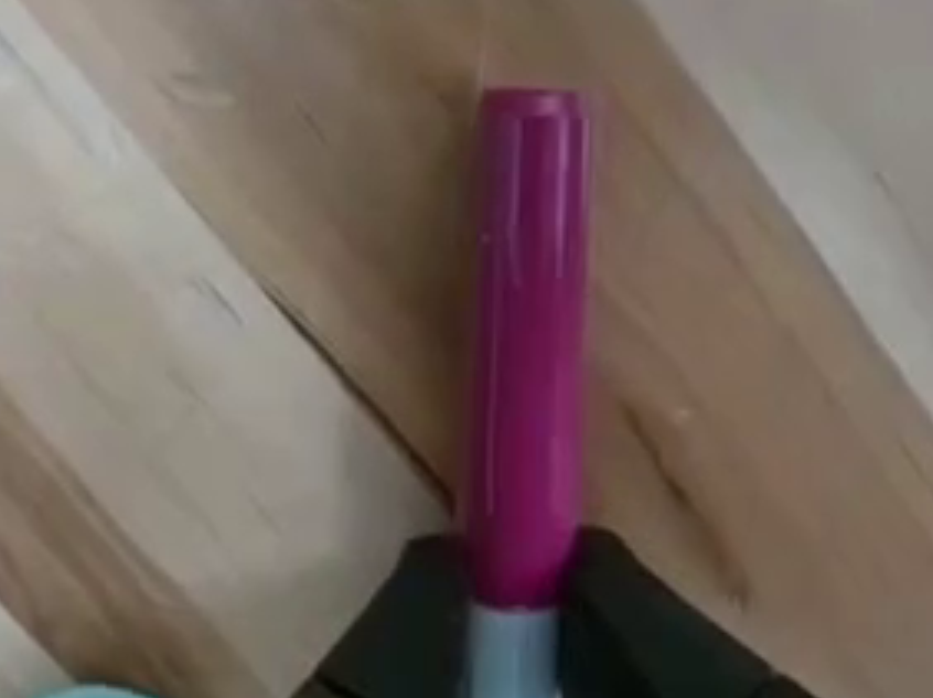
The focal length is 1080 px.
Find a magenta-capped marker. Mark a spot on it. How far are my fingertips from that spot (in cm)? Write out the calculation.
Where the fingertips would meet: pixel (519, 578), depth ≈ 10.9 cm
Magenta-capped marker: pixel (534, 120), depth ≈ 7.2 cm
Forward = object depth - fingertip depth = 7.2 - 10.9 = -3.7 cm
Right of the fingertips ≈ -0.3 cm
Down from the fingertips ≈ -3.7 cm
Total distance = √(forward² + right² + down²) = √((-3.7)² + (-0.3)² + (-3.7)²) = 5.2 cm
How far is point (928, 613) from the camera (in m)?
0.083
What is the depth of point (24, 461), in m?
0.082
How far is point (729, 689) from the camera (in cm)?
7.1
